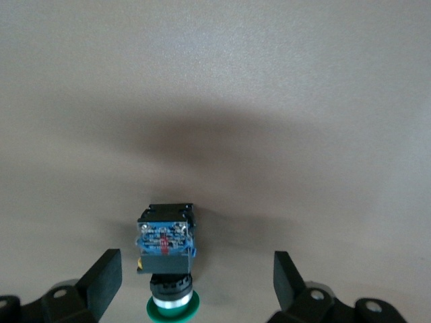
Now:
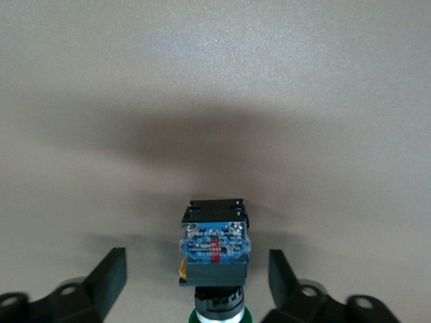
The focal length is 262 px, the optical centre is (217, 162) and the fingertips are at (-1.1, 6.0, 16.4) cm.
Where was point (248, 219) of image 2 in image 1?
[191, 219]
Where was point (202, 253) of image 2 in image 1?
[154, 247]
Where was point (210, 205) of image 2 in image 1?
[163, 208]
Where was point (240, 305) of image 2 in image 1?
[188, 289]
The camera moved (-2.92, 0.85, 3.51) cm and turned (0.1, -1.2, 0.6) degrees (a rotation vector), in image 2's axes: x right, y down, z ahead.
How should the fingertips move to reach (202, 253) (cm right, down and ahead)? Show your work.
Match in image 1: (154, 247)
Lens distortion: small
Without the rotation = (154, 247) rotated by (-0.1, 1.2, -0.6) degrees = (161, 248)
Parallax in x = 161 - 202 = -41 px
Pixels from centre = 161 - 217 = -56 px
Depth = (focal length · move right - pixels from centre · move ahead) / parallax = (262 · (-2.92) - (-56) · 3.51) / (-41) = (-765.04 - (-196.56)) / (-41) = -568.48 / (-41) = 13.9 cm
Right of the camera = (x - centre x) · depth / focal length = (202 - 217) · 13.9 / 262 = -0.8 cm
Down from the camera = (y - centre y) · depth / focal length = (253 - 162) · 13.9 / 262 = 4.8 cm
From the fingertips = (right, down, depth) - fingertips = (-0.8, 4.8, 13.9) - (-1.1, 6.0, 16.4) = (0.3, -1.2, -2.5) cm
Between the fingers? maybe
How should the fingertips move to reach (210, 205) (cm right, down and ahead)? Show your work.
Match in image 1: (163, 208)
Lens distortion: small
Without the rotation = (163, 208) rotated by (-0.1, 1.2, -0.6) degrees = (169, 209)
Parallax in x = 169 - 210 = -41 px
Pixels from centre = 169 - 217 = -48 px
Depth = (focal length · move right - pixels from centre · move ahead) / parallax = (262 · (-2.92) - (-48) · 3.51) / (-41) = (-765.04 - (-168.48)) / (-41) = -596.56 / (-41) = 14.6 cm
Right of the camera = (x - centre x) · depth / focal length = (210 - 217) · 14.6 / 262 = -0.4 cm
Down from the camera = (y - centre y) · depth / focal length = (205 - 162) · 14.6 / 262 = 2.4 cm
From the fingertips = (right, down, depth) - fingertips = (-0.4, 2.4, 14.6) - (-1.1, 6.0, 16.4) = (0.7, -3.6, -1.8) cm
Between the fingers? no
